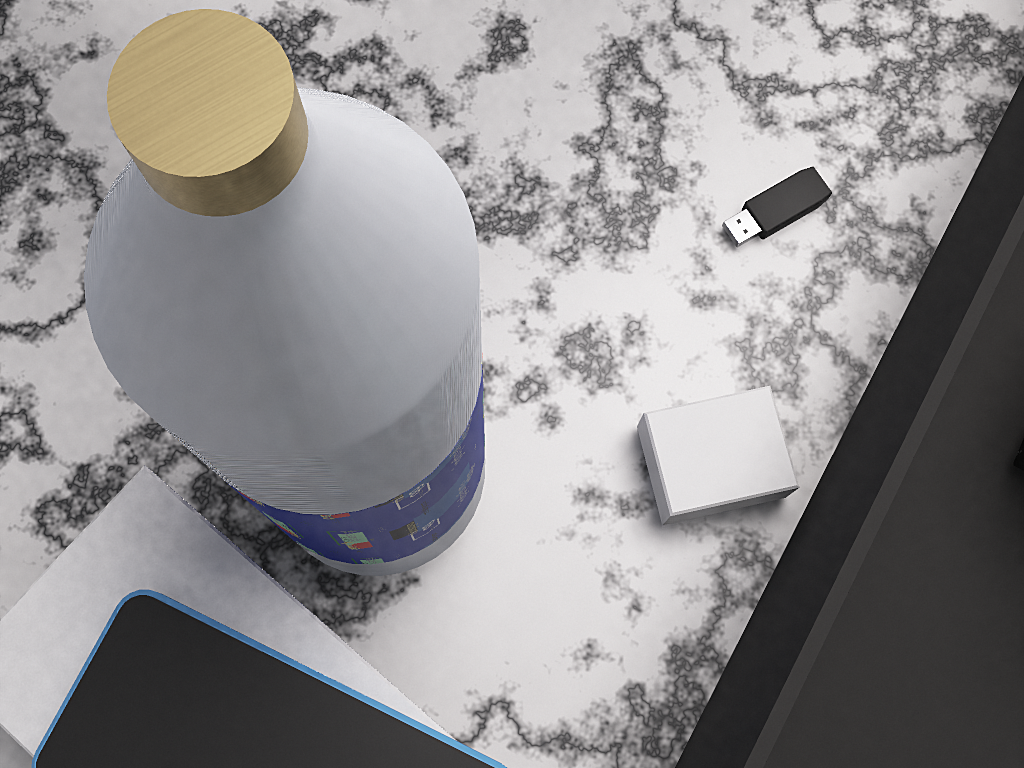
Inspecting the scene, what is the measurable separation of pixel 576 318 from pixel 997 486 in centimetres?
18.5

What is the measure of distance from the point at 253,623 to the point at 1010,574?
11.67 inches

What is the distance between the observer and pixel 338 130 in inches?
9.11

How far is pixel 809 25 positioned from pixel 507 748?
1.128 ft

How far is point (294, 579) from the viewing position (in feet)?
1.584

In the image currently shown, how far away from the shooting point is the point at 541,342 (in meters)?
0.510

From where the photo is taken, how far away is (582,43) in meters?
0.548

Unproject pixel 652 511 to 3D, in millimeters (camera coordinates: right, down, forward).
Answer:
(57, 52, 492)

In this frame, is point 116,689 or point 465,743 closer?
point 116,689

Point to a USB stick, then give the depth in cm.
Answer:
(778, 206), 51.8 cm

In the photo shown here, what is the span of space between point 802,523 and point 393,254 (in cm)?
28.9

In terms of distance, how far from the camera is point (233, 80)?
196mm

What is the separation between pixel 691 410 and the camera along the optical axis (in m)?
0.477

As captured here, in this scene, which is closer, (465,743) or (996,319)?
(465,743)

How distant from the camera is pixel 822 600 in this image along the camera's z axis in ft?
1.211

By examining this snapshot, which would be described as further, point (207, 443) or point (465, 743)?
point (465, 743)

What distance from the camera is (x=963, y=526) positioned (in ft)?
1.606

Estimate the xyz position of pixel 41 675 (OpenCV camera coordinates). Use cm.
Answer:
(-15.9, 9.9, 41.0)
